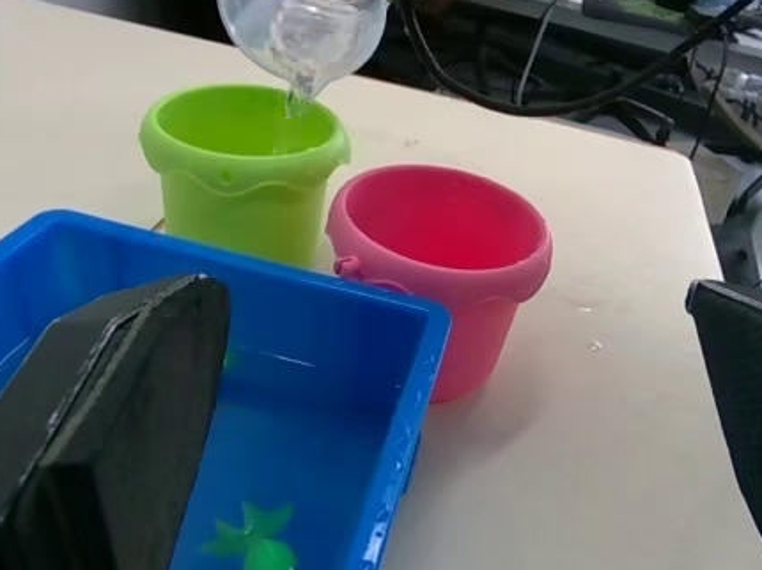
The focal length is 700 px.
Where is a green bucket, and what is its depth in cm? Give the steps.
Location: (243, 170)
Opposite edges: (140, 140), (323, 187)
Span in the image = √((323 − 140)² + (187 − 140)²) = 189 px
Actual span ≈ 9.5 cm
Distance from the camera = focal length × actual span / span in the image = 700 × 9.5 / 189 = 35.2 cm
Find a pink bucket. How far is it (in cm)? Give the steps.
Location: (440, 234)
Opposite edges: (381, 168), (506, 334)
Span in the image = √((506 − 381)² + (334 − 168)²) = 208 px
Actual span ≈ 10.6 cm
Distance from the camera = focal length × actual span / span in the image = 700 × 10.6 / 208 = 35.7 cm
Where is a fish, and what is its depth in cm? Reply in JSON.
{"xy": [268, 556], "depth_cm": 24.0}
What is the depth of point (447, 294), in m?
0.30
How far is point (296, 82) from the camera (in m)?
0.36
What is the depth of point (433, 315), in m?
0.28
